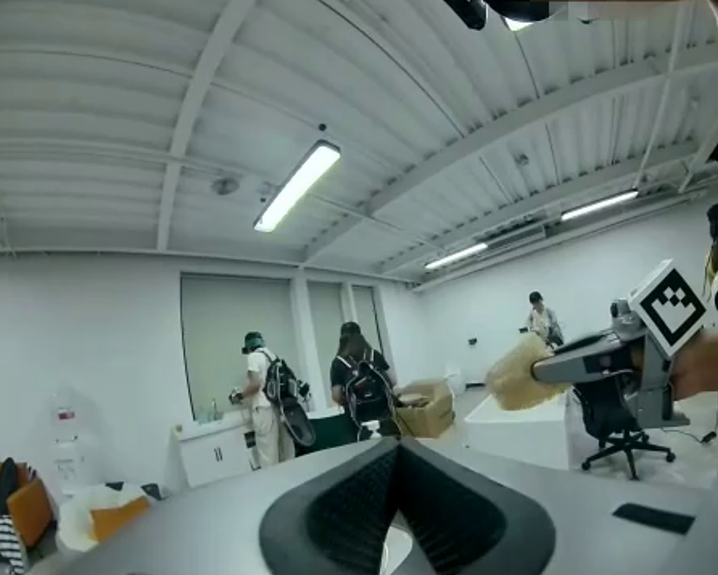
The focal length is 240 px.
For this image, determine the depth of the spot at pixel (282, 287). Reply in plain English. Seen from the camera, the spot at pixel (282, 287) lies at a depth of 3.77 m.
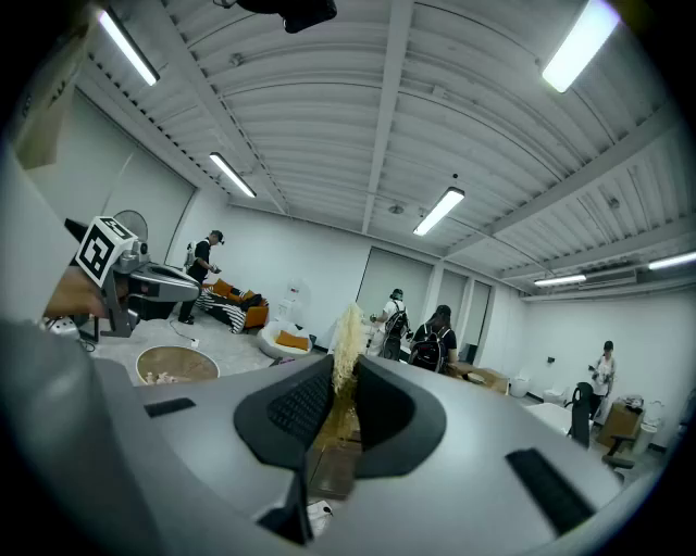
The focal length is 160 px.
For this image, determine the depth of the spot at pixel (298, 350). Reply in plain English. Seen from the camera, the spot at pixel (298, 350) lies at a depth of 2.57 m.
